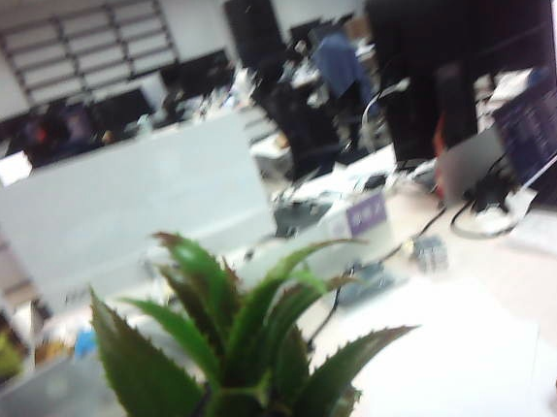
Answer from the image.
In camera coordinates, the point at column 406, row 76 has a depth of 49 in.
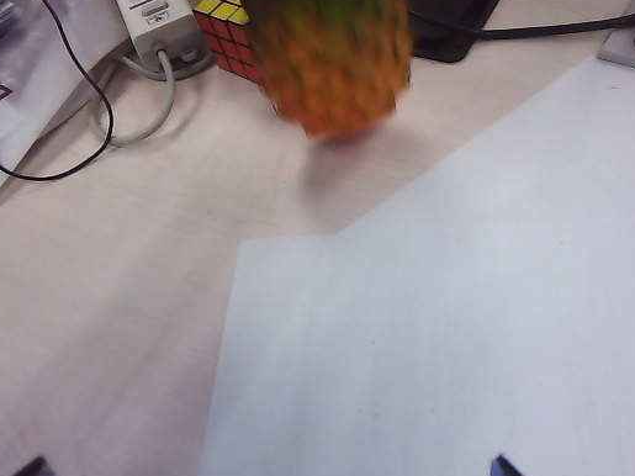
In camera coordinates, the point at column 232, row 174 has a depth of 17 in.
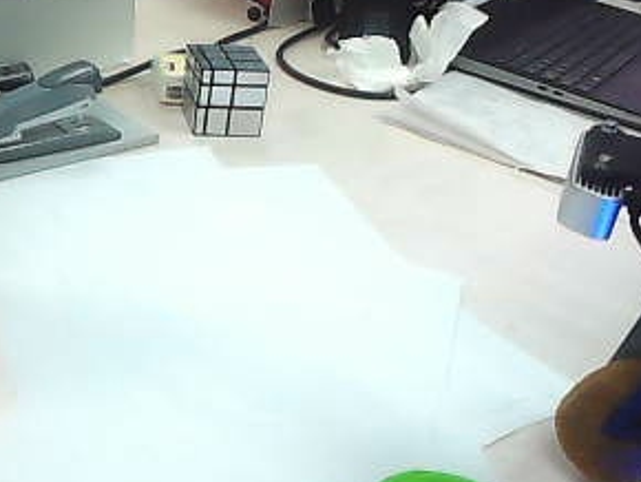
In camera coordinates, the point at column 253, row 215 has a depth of 28 in.
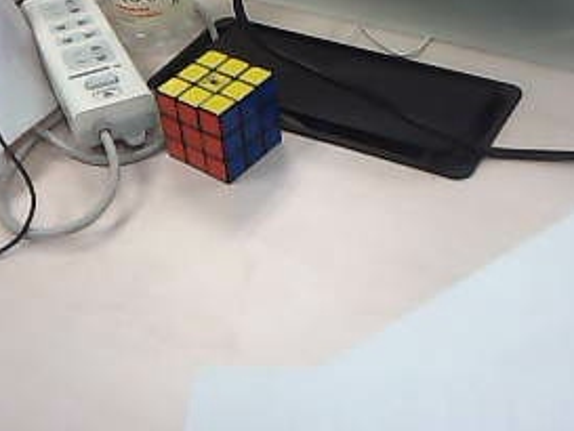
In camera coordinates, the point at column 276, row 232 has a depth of 24 in.
